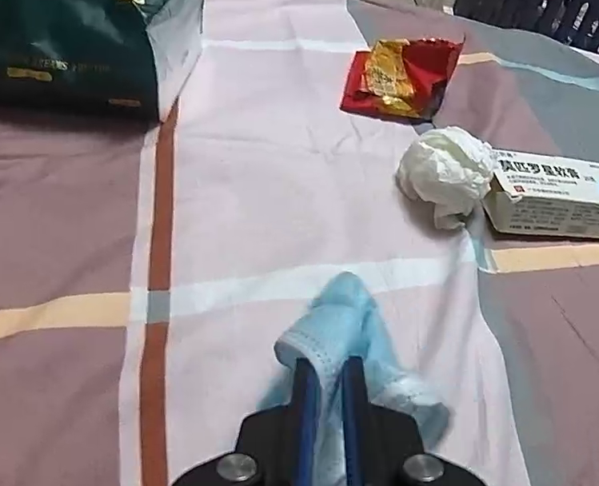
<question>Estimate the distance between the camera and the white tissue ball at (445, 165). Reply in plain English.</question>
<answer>From the lens, the white tissue ball at (445, 165) is about 23.0 cm away.</answer>
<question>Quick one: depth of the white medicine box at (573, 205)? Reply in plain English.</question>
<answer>In camera coordinates, the white medicine box at (573, 205) has a depth of 24.6 cm.</answer>
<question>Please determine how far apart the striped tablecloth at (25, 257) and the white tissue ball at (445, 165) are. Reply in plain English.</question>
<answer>Measured point to point, the striped tablecloth at (25, 257) and the white tissue ball at (445, 165) are 20.1 cm apart.</answer>
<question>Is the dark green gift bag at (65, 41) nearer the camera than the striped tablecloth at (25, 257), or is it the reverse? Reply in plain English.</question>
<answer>Of the striped tablecloth at (25, 257) and the dark green gift bag at (65, 41), the one nearer the lens is the striped tablecloth.</answer>
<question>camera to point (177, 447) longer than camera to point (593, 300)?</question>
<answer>no</answer>
